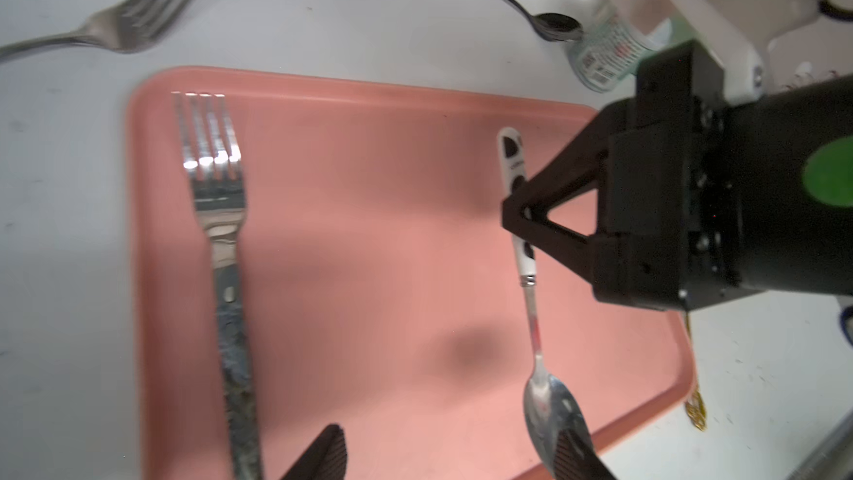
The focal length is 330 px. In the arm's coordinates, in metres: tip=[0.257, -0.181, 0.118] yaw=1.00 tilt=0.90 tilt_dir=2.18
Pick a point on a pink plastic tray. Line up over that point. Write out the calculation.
Pink plastic tray: at (386, 317)
Spot straight below the gripper: (374, 410)
Gap right in the picture ≈ 0.003 m
Gap up in the picture ≈ 0.049 m
Picture right, in the arm's axes = (cos(yaw), sin(yaw)) = (cos(1.00), sin(1.00)) = (0.540, 0.841)
Picture up, in the arm's axes = (-sin(yaw), cos(yaw)) = (-0.841, 0.540)
Move = gap right × picture right + gap up × picture up = 0.003 × (0.540, 0.841) + 0.049 × (-0.841, 0.540) = (-0.040, 0.029) m
Goal = tip + move = (0.257, -0.181) + (-0.040, 0.029) = (0.217, -0.152) m
Distance to move = √((-0.040)² + 0.029²) = 0.049 m
Lined up before moving (within 0.02 m)? 0.049 ≥ 0.02, so no
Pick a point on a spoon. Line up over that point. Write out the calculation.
Spoon: at (548, 392)
Spot straight below the gripper: (374, 410)
Gap right in the picture ≈ 0.070 m
Gap up in the picture ≈ 0.009 m
Picture right, in the arm's axes = (cos(yaw), sin(yaw)) = (cos(1.00), sin(1.00)) = (0.540, 0.841)
Picture up, in the arm's axes = (-sin(yaw), cos(yaw)) = (-0.841, 0.540)
Move = gap right × picture right + gap up × picture up = 0.070 × (0.540, 0.841) + 0.009 × (-0.841, 0.540) = (0.030, 0.064) m
Goal = tip + move = (0.257, -0.181) + (0.030, 0.064) = (0.287, -0.117) m
Distance to move = √(0.030² + 0.064²) = 0.071 m
Lined up before moving (within 0.02 m)? 0.071 ≥ 0.02, so no
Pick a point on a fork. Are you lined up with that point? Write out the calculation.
Fork: at (126, 27)
Spot straight below the gripper: (374, 410)
Gap right in the picture ≈ -0.156 m
Gap up in the picture ≈ 0.192 m
Picture right, in the arm's axes = (cos(yaw), sin(yaw)) = (cos(1.00), sin(1.00)) = (0.540, 0.841)
Picture up, in the arm's axes = (-sin(yaw), cos(yaw)) = (-0.841, 0.540)
Move = gap right × picture right + gap up × picture up = -0.156 × (0.540, 0.841) + 0.192 × (-0.841, 0.540) = (-0.246, -0.028) m
Goal = tip + move = (0.257, -0.181) + (-0.246, -0.028) = (0.011, -0.209) m
Distance to move = √((-0.246)² + (-0.028)²) = 0.248 m
Lined up (within 0.02 m)? 0.248 ≥ 0.02, so no
